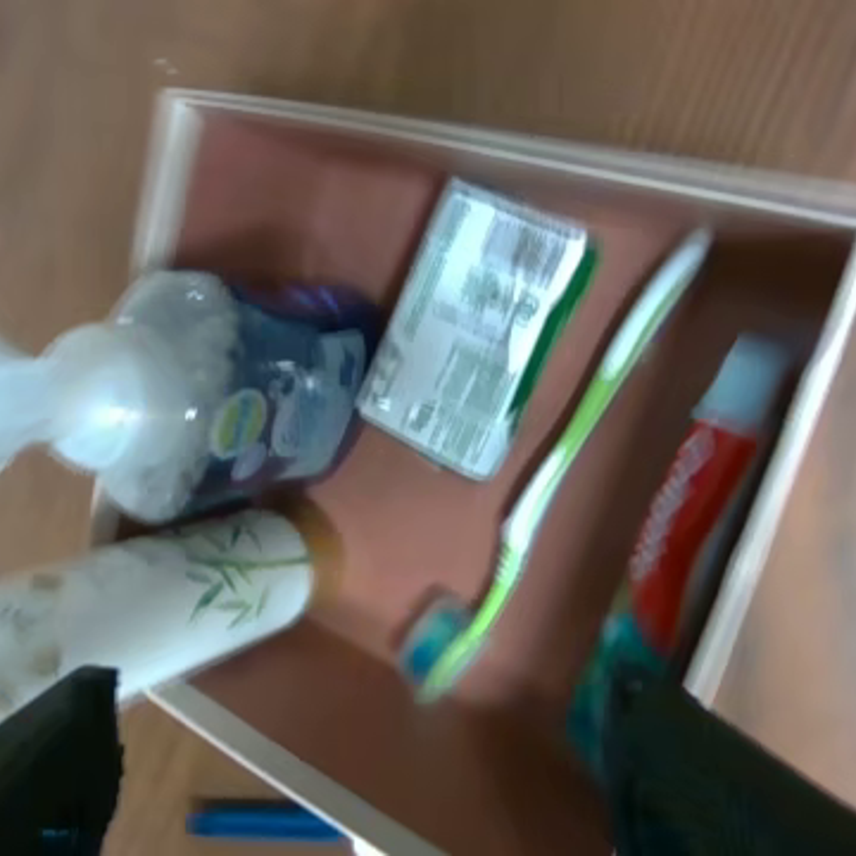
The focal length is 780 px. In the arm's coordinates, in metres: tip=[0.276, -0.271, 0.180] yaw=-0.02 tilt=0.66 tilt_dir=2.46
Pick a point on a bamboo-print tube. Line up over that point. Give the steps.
Bamboo-print tube: pixel (8, 664)
Spot straight below the gripper: (639, 502)
Gap right in the picture ≈ -0.119 m
Gap up in the picture ≈ -0.031 m
Picture right, in the arm's axes = (cos(yaw), sin(yaw)) = (cos(-0.02), sin(-0.02)) = (1.000, -0.020)
Picture up, in the arm's axes = (-sin(yaw), cos(yaw)) = (0.020, 1.000)
Move = gap right × picture right + gap up × picture up = -0.119 × (1.000, -0.020) + (-0.031) × (0.020, 1.000) = (-0.120, -0.029) m
Goal = tip + move = (0.276, -0.271) + (-0.120, -0.029) = (0.156, -0.300) m
Distance to move = √((-0.120)² + (-0.029)²) = 0.123 m
Lined up before the move (within 0.02 m)? 0.123 ≥ 0.02, so no
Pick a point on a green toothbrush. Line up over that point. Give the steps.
Green toothbrush: pixel (559, 462)
Spot straight below the gripper: (639, 502)
Gap right in the picture ≈ -0.024 m
Gap up in the picture ≈ 0.014 m
Picture right, in the arm's axes = (cos(yaw), sin(yaw)) = (cos(-0.02), sin(-0.02)) = (1.000, -0.020)
Picture up, in the arm's axes = (-sin(yaw), cos(yaw)) = (0.020, 1.000)
Move = gap right × picture right + gap up × picture up = -0.024 × (1.000, -0.020) + 0.014 × (0.020, 1.000) = (-0.024, 0.014) m
Goal = tip + move = (0.276, -0.271) + (-0.024, 0.014) = (0.252, -0.257) m
Distance to move = √((-0.024)² + 0.014²) = 0.028 m
Lined up before the move (within 0.02 m)? 0.028 ≥ 0.02, so no
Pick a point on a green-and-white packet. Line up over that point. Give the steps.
Green-and-white packet: pixel (476, 326)
Spot straight below the gripper: (639, 502)
Gap right in the picture ≈ -0.048 m
Gap up in the picture ≈ 0.058 m
Picture right, in the arm's axes = (cos(yaw), sin(yaw)) = (cos(-0.02), sin(-0.02)) = (1.000, -0.020)
Picture up, in the arm's axes = (-sin(yaw), cos(yaw)) = (0.020, 1.000)
Move = gap right × picture right + gap up × picture up = -0.048 × (1.000, -0.020) + 0.058 × (0.020, 1.000) = (-0.047, 0.059) m
Goal = tip + move = (0.276, -0.271) + (-0.047, 0.059) = (0.229, -0.212) m
Distance to move = √((-0.047)² + 0.059²) = 0.075 m
Lined up before the move (within 0.02 m)? 0.075 ≥ 0.02, so no
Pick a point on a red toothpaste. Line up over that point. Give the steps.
Red toothpaste: pixel (697, 512)
Spot straight below the gripper: (639, 502)
Gap right in the picture ≈ 0.021 m
Gap up in the picture ≈ 0.003 m
Picture right, in the arm's axes = (cos(yaw), sin(yaw)) = (cos(-0.02), sin(-0.02)) = (1.000, -0.020)
Picture up, in the arm's axes = (-sin(yaw), cos(yaw)) = (0.020, 1.000)
Move = gap right × picture right + gap up × picture up = 0.021 × (1.000, -0.020) + 0.003 × (0.020, 1.000) = (0.021, 0.003) m
Goal = tip + move = (0.276, -0.271) + (0.021, 0.003) = (0.297, -0.268) m
Distance to move = √(0.021² + 0.003²) = 0.021 m
Lined up before the move (within 0.02 m)? 0.021 ≥ 0.02, so no
